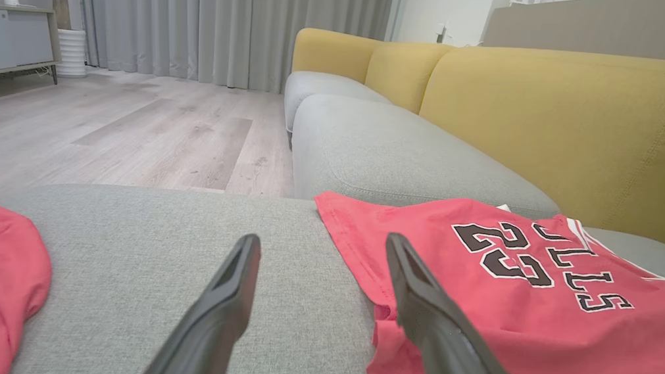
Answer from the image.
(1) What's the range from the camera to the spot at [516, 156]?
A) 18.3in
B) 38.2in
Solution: B)
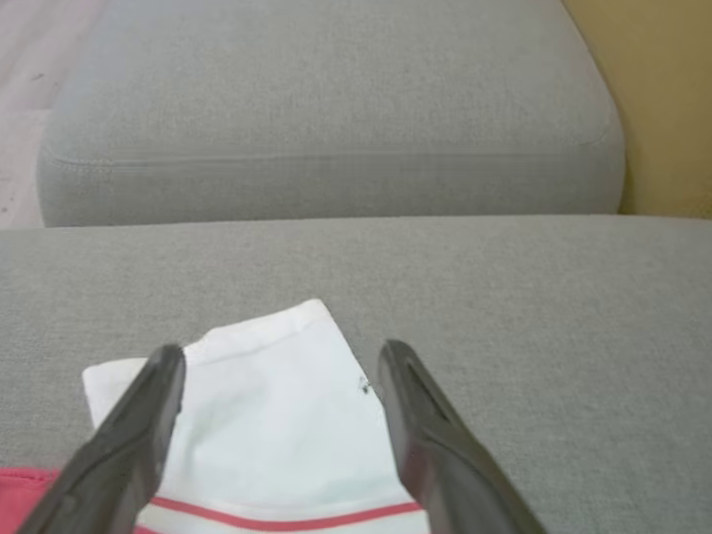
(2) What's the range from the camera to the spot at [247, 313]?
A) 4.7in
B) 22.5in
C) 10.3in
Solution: C)
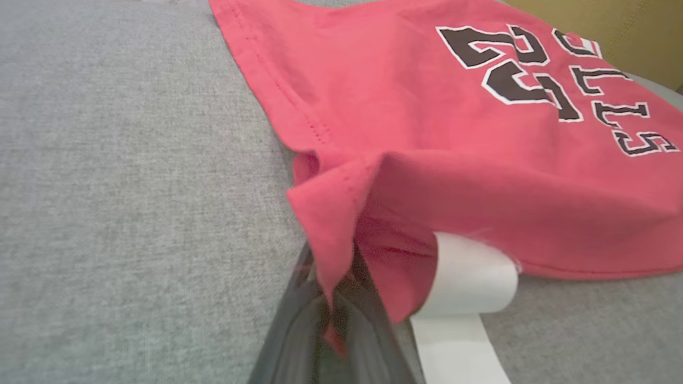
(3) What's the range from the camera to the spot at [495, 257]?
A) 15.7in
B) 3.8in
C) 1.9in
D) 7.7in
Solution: B)
